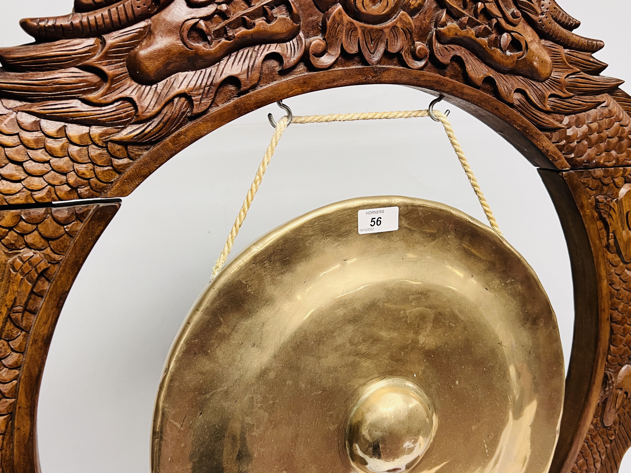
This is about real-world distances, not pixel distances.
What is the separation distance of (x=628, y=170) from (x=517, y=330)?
308mm

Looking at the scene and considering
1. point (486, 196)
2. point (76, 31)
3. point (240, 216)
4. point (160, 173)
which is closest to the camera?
point (76, 31)

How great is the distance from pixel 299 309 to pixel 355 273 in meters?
0.08

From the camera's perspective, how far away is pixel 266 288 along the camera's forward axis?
2.33 feet

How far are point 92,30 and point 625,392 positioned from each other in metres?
0.92

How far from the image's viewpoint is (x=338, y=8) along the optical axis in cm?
72

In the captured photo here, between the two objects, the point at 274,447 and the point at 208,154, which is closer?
the point at 274,447

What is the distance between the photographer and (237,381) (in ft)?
2.29

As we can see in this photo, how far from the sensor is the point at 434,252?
79 centimetres

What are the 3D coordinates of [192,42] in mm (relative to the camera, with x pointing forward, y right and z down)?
(662, -130, -205)

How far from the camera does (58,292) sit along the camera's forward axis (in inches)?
25.4

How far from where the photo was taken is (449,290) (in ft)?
2.62

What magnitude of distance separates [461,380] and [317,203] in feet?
1.47

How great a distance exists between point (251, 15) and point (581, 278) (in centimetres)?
64

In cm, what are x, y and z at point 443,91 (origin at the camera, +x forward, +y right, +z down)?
(78, 16, -18)

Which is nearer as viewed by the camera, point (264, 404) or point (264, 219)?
point (264, 404)

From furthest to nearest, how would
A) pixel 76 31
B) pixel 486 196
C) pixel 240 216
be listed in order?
1. pixel 486 196
2. pixel 240 216
3. pixel 76 31

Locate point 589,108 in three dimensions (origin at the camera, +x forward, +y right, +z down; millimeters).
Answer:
(883, 395, -185)

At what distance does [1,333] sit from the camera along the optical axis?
0.62m

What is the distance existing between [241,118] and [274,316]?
1.53 ft

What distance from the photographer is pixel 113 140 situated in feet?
2.12

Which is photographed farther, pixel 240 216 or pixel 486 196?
pixel 486 196

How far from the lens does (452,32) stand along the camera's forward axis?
764 mm
